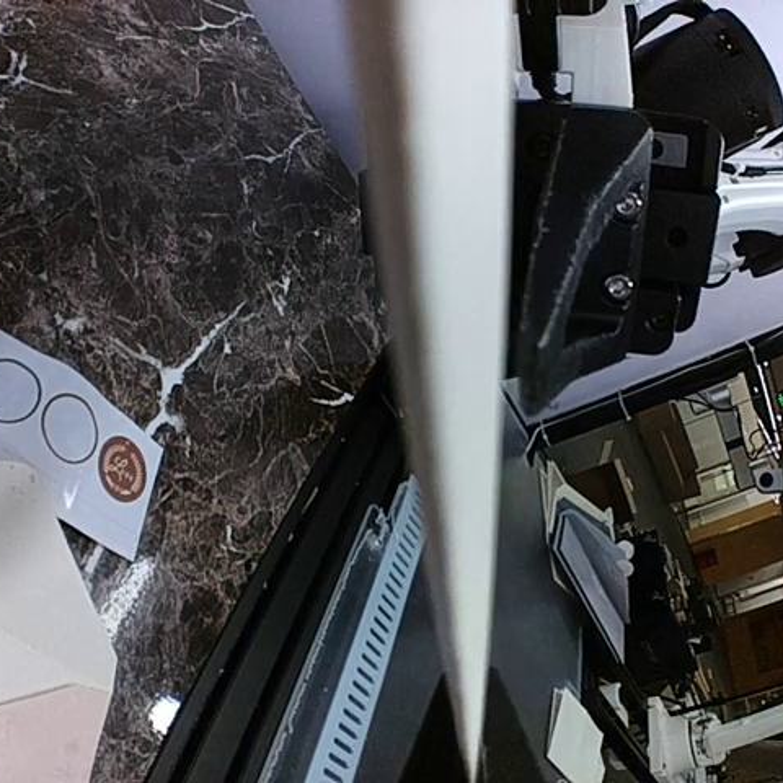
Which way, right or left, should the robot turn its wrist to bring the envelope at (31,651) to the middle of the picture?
Left.

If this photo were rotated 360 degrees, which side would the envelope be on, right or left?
Left.

